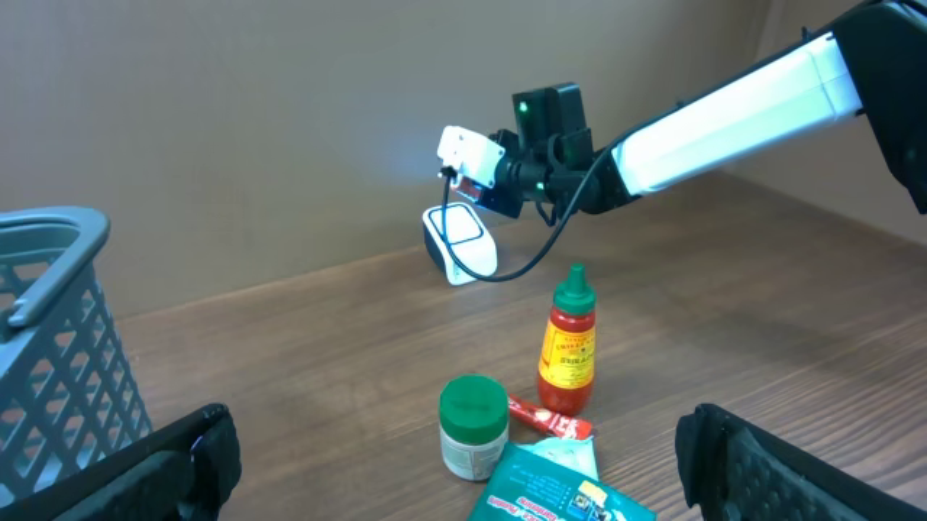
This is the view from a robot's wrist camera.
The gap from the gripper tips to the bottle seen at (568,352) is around 39cm.
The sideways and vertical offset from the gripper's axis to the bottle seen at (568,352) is 10cm right and 22cm down.
